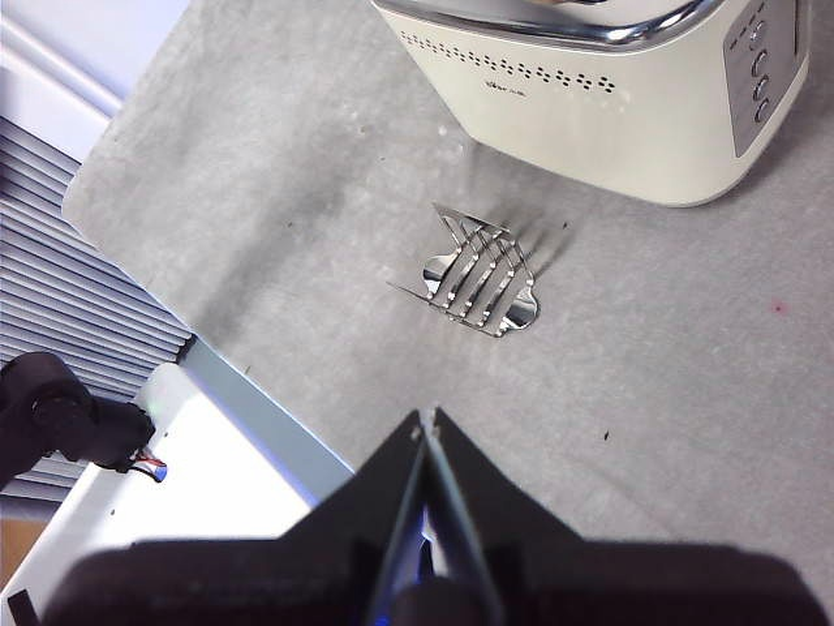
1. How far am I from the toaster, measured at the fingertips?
26.6 centimeters
